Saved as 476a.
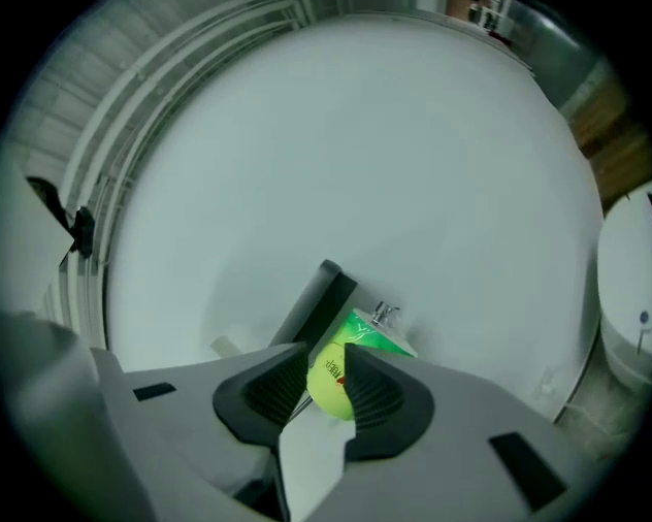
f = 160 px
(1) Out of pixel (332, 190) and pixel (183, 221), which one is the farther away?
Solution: Pixel (183, 221).
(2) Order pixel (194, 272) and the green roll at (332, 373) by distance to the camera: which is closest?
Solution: The green roll at (332, 373).
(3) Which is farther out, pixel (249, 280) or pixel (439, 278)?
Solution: Pixel (249, 280).
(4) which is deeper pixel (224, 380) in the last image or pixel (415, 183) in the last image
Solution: Pixel (415, 183) in the last image.
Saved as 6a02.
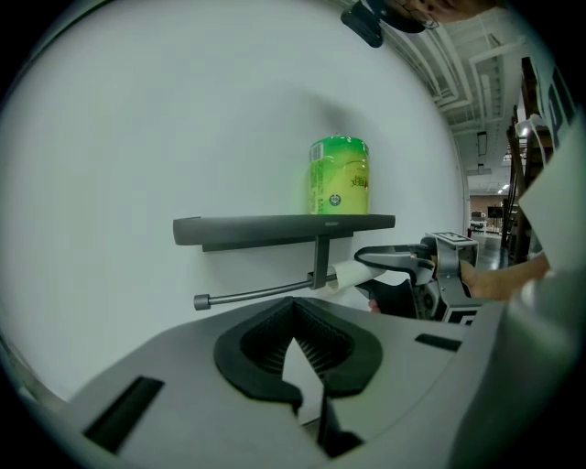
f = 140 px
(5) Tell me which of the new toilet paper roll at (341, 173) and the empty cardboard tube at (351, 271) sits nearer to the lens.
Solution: The new toilet paper roll.
